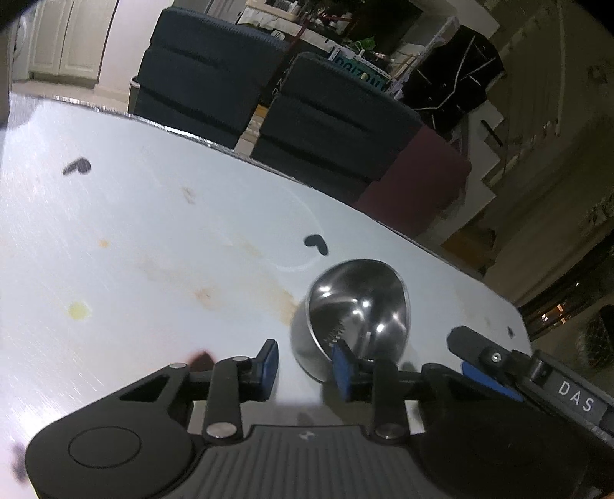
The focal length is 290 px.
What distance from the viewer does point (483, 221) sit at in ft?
7.599

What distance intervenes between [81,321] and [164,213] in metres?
0.114

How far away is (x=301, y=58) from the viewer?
49.5 cm

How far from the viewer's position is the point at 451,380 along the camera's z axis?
0.277ft

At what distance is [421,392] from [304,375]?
0.124 metres

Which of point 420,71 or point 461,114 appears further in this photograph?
point 461,114

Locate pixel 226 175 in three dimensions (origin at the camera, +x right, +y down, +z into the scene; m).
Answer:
(-0.083, -0.109, 0.276)

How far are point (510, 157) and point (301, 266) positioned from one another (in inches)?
84.40

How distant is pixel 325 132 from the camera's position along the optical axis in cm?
65.7

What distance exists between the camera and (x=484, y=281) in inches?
95.82

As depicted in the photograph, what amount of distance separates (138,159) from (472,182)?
7.031 ft

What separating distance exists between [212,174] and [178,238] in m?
0.095

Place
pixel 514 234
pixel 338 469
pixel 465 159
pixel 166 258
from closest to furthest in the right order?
pixel 338 469
pixel 166 258
pixel 465 159
pixel 514 234

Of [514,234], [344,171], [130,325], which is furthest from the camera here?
[514,234]

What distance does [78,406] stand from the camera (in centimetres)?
11.4

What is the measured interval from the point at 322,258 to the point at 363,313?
71 millimetres

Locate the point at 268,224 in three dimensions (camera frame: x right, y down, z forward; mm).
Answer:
(-37, -54, 267)

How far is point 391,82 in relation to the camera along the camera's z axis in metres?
1.329

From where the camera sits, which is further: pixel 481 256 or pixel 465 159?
pixel 481 256

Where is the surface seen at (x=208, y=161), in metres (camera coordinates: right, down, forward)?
(-0.105, -0.129, 0.276)

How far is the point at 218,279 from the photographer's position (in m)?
0.210

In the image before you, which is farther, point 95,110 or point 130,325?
point 95,110

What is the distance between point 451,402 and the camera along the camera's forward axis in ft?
0.225
